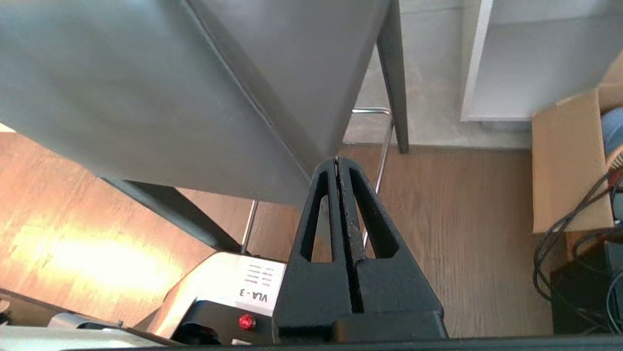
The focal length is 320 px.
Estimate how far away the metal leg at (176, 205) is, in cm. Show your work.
Real size ≈ 5.0 cm
Edge pixels: (167, 220), (183, 195)
Size in the image = sqrt((183 - 167)^2 + (220 - 195)^2) = 30 px
Distance from the camera = focal length * real size / size in the image = 320 * 5.0 / 30 = 53.3 cm
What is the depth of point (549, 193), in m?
0.623
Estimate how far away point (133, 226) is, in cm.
112.6
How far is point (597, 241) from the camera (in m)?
0.540
